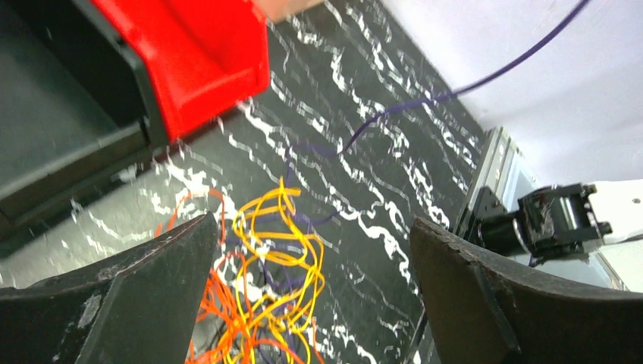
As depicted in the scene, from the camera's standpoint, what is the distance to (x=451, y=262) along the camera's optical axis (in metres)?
0.105

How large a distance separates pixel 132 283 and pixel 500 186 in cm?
62.9

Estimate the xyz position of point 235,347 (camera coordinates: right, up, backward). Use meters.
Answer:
(-0.062, -0.125, -0.251)

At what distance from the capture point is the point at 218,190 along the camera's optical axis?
0.290 meters

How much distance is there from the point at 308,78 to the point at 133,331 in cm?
36.5

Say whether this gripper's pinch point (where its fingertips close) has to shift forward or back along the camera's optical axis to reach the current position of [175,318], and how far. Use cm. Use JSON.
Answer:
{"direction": "back", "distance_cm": 4.1}

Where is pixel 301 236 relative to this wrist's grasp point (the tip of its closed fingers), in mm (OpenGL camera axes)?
(-12, -33, -172)

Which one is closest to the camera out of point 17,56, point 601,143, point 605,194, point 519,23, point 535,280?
point 535,280

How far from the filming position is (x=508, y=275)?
3.17 inches

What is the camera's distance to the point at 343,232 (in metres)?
0.352

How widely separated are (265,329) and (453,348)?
0.653 ft

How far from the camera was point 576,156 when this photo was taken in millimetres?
624

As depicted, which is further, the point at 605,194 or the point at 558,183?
the point at 558,183

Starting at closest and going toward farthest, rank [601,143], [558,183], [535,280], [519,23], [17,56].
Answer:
1. [535,280]
2. [17,56]
3. [519,23]
4. [601,143]
5. [558,183]

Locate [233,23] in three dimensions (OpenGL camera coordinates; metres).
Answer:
(-0.075, 0.146, -0.294)

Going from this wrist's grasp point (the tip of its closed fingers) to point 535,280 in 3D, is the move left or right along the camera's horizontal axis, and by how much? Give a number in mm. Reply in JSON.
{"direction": "right", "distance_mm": 55}

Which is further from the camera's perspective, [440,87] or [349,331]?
[440,87]

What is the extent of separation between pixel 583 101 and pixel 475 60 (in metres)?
0.196

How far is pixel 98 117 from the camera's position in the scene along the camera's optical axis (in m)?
0.253

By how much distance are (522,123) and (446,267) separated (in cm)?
65.6

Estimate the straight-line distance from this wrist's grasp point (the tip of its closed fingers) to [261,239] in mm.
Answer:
157

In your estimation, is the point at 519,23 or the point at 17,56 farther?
the point at 519,23

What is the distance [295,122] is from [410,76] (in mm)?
276

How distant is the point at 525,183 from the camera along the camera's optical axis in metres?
0.652

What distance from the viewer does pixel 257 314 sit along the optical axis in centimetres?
27.0

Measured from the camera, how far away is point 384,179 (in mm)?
418

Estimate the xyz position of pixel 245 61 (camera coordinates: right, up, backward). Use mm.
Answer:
(-67, 118, -311)
